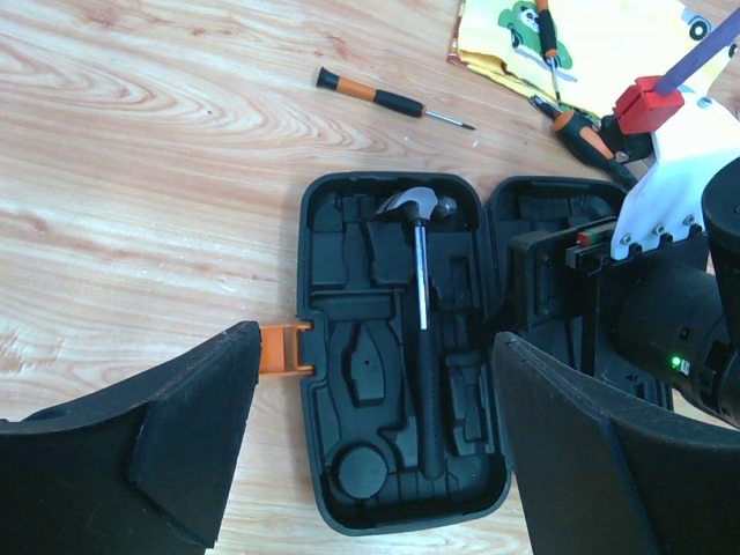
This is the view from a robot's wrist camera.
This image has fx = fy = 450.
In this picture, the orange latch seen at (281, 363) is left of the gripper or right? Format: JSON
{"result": "left"}
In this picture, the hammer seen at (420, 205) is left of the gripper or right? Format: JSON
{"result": "right"}
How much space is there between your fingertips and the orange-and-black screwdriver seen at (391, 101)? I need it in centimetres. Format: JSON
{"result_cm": 28.6}
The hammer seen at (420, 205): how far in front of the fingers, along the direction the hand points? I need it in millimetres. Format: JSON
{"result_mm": 176}
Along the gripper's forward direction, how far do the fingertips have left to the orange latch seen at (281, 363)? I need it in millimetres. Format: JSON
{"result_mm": 77}
